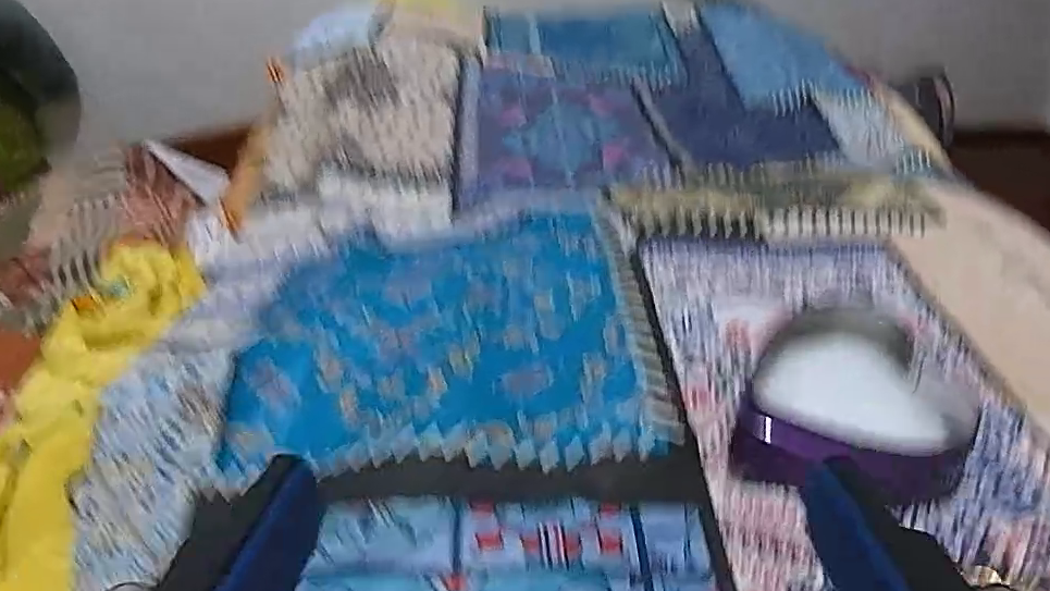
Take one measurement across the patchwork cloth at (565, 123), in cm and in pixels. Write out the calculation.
Physical size ≈ 19.4 cm
Endpoints: (459, 137), (644, 113)
Size in the image = √((644 - 459)² + (137 - 113)²) = 187 px
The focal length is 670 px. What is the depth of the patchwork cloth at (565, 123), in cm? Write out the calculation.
Distance = focal length · physical size / size in the image = 670 · 19.4 / 187 = 69.5 cm
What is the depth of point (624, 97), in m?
0.717
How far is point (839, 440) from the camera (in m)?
0.219
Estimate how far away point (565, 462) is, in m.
0.264
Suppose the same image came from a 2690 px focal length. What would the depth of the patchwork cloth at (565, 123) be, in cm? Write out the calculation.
Distance = focal length · physical size / size in the image = 2690 · 19.4 / 187 = 279.1 cm
